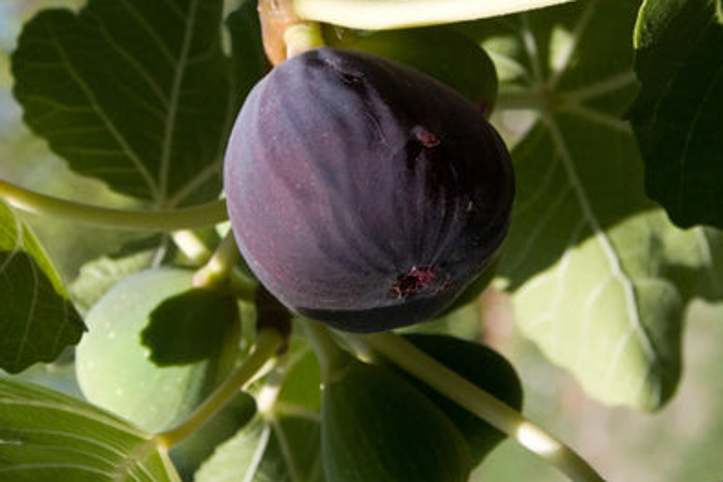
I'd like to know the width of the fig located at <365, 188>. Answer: 4.7 cm
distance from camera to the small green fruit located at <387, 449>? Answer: 36.6 cm
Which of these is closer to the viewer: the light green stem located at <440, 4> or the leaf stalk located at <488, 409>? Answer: the light green stem
